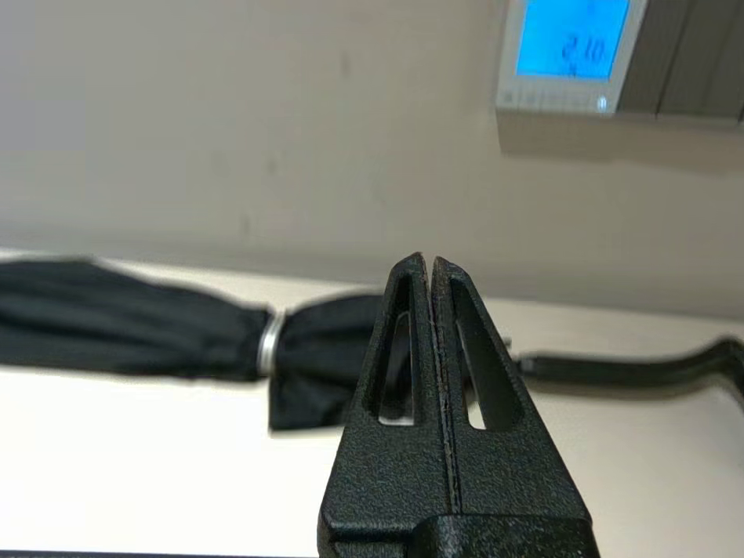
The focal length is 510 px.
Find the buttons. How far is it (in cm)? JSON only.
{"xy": [551, 100], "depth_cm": 36.4}
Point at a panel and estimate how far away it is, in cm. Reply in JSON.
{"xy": [567, 52], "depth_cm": 34.4}
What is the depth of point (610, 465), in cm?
33.2
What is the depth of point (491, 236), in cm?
45.9
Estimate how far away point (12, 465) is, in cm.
32.8
